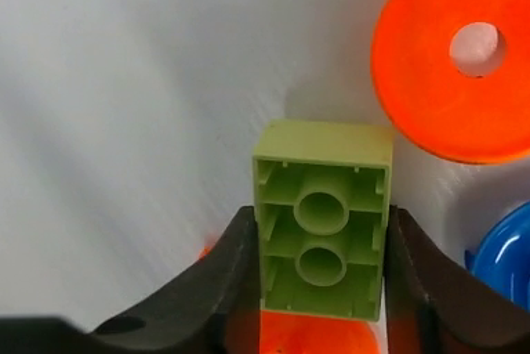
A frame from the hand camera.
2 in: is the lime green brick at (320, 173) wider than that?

Nope

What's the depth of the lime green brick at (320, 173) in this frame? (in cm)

12.5 cm

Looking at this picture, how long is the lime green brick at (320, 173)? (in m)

0.047 m

